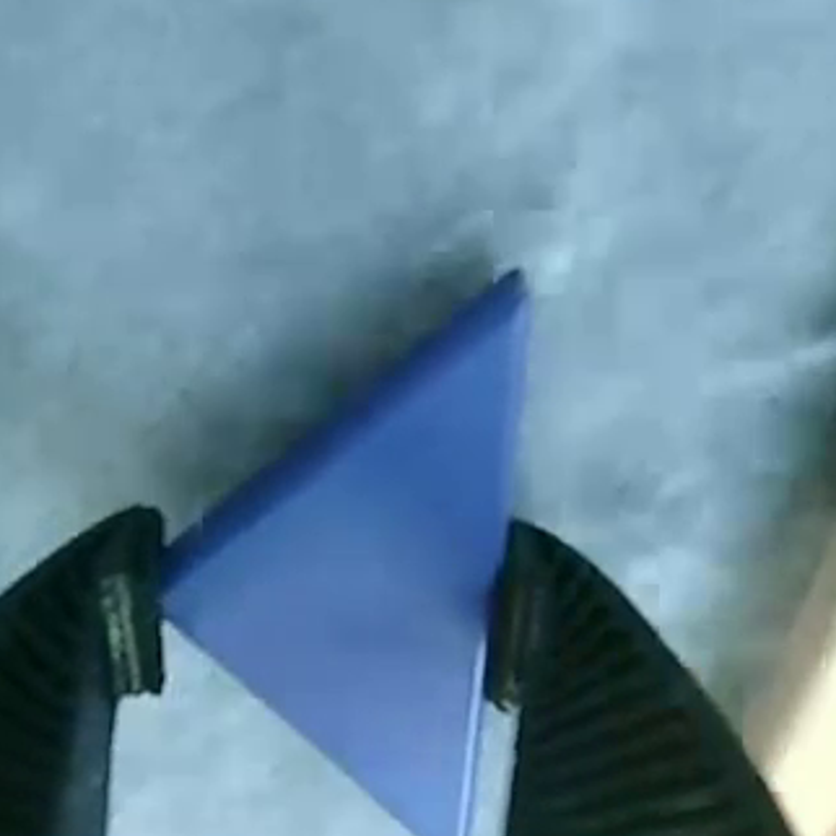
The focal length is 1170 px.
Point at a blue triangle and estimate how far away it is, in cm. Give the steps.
Position in the image: (333, 582)
Edge pixels: (194, 529), (498, 569)
Apparent size = sqrt((498 - 194)^2 + (569 - 529)^2) = 307 px
Actual size ≈ 2.9 cm
Distance from the camera = focal length * actual size / apparent size = 1170 * 2.9 / 307 = 11.1 cm
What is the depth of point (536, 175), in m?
0.101
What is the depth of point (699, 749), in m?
0.089
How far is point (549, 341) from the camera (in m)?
0.109
